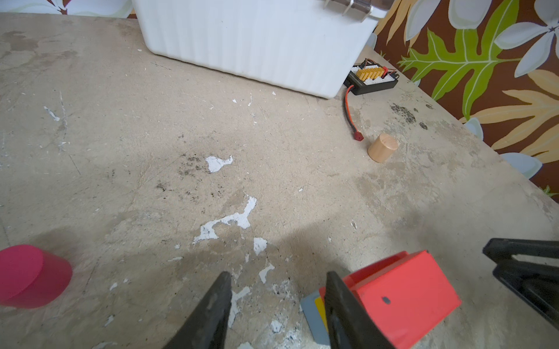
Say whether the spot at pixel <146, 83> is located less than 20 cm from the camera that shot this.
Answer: no
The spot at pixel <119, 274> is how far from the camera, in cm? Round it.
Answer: 15 cm
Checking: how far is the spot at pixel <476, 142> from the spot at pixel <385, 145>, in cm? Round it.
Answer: 30 cm
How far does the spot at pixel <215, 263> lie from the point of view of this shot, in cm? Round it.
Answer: 17 cm
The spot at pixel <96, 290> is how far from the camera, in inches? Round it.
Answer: 6 in
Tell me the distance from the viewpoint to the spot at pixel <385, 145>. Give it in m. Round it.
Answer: 0.27 m
